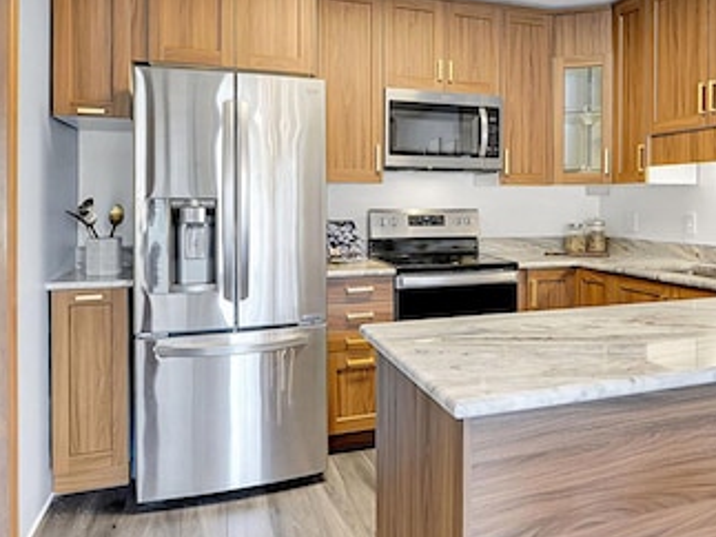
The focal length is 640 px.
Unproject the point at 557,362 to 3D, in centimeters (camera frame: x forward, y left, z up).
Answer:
(136, -43, -20)

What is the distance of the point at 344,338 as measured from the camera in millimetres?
3378

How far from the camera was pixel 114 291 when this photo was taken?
9.72 ft

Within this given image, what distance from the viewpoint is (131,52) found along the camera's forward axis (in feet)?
10.0

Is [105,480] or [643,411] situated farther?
[105,480]

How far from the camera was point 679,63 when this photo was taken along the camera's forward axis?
3157 millimetres

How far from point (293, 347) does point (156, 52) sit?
4.94 ft

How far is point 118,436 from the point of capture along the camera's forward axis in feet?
10.1

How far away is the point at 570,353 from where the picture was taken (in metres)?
1.43

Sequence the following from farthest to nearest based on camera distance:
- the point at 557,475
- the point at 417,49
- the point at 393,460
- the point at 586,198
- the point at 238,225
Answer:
the point at 586,198 → the point at 417,49 → the point at 238,225 → the point at 393,460 → the point at 557,475

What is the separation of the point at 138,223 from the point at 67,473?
43.9 inches

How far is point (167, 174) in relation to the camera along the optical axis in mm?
2840

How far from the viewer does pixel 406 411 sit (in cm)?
156

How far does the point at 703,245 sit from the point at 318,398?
2.30m

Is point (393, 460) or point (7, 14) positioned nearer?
point (393, 460)

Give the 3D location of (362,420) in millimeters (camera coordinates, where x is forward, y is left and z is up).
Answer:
(3461, -47, -775)

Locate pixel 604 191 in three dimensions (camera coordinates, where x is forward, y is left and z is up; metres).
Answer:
(4.34, -1.75, 0.54)

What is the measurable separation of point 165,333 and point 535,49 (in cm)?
271

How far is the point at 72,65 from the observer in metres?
2.99

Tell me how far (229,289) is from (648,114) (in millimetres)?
2460

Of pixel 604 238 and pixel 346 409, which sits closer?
pixel 346 409

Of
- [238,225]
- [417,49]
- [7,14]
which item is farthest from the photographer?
[417,49]

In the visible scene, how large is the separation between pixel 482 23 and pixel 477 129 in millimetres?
667
